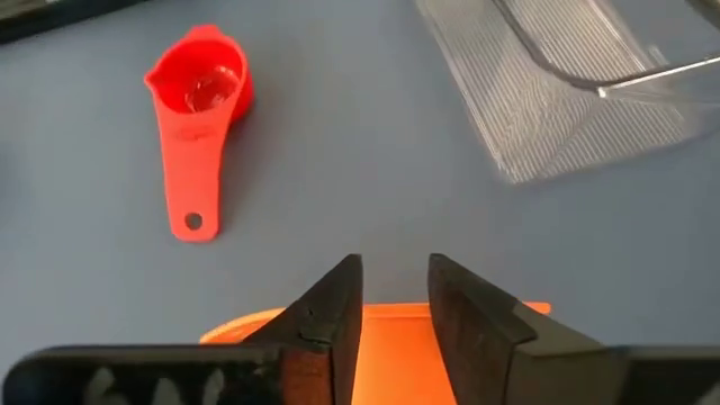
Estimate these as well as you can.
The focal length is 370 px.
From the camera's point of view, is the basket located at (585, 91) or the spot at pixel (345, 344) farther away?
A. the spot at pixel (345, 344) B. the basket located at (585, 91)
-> B
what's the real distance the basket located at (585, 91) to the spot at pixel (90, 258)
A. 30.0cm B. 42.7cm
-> A
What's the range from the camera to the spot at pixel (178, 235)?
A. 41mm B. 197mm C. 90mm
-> B
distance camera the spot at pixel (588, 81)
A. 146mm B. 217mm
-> B
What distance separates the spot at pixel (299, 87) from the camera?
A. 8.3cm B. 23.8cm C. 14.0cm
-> B
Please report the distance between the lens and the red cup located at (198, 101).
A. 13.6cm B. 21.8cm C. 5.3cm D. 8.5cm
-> B
